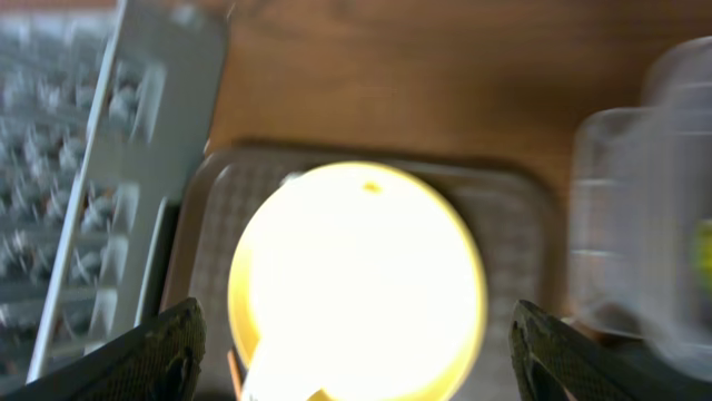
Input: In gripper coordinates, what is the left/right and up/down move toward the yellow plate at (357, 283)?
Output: 0.003 m to the right, 0.097 m down
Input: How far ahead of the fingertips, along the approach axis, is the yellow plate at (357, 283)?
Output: approx. 0.146 m
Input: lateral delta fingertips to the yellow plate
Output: 0.003 m to the right
